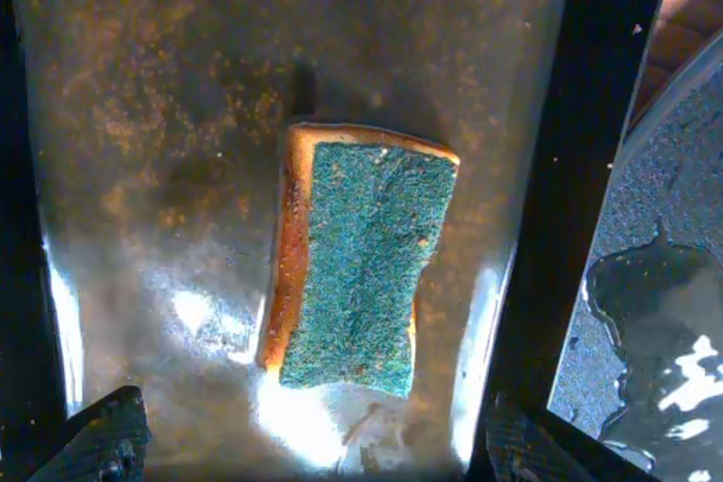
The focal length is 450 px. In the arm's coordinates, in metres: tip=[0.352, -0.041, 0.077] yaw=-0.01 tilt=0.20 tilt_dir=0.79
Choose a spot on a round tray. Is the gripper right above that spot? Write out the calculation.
Round tray: at (691, 279)
Spot straight below the gripper: (289, 295)
Offset right in the image ≈ 0.180 m
Offset up in the image ≈ -0.008 m, ignoring height (the point only appears above the landing spot because of the viewpoint)
Image right, in the arm's axes = (cos(yaw), sin(yaw)) = (cos(-0.01), sin(-0.01)) = (1.000, -0.010)
Image up, in the arm's axes = (-sin(yaw), cos(yaw)) = (0.010, 1.000)
Move = offset right · image right + offset up · image up = 0.180 · (1.000, -0.010) + (-0.008) · (0.010, 1.000) = (0.180, -0.010) m
Target = tip + move = (0.352, -0.041) + (0.180, -0.010) = (0.532, -0.051) m
Distance to move = √(0.180² + (-0.010)²) = 0.180 m
Lined up (within 0.02 m)? 0.180 ≥ 0.02, so no
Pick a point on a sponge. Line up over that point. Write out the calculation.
Sponge: at (355, 258)
Spot straight below the gripper: (289, 295)
Offset right in the image ≈ 0.022 m
Offset up in the image ≈ 0.014 m
Image right, in the arm's axes = (cos(yaw), sin(yaw)) = (cos(-0.01), sin(-0.01)) = (1.000, -0.010)
Image up, in the arm's axes = (-sin(yaw), cos(yaw)) = (0.010, 1.000)
Move = offset right · image right + offset up · image up = 0.022 · (1.000, -0.010) + 0.014 · (0.010, 1.000) = (0.022, 0.014) m
Target = tip + move = (0.352, -0.041) + (0.022, 0.014) = (0.374, -0.027) m
Distance to move = √(0.022² + 0.014²) = 0.026 m
Lined up before the move (within 0.02 m)? 0.026 ≥ 0.02, so no
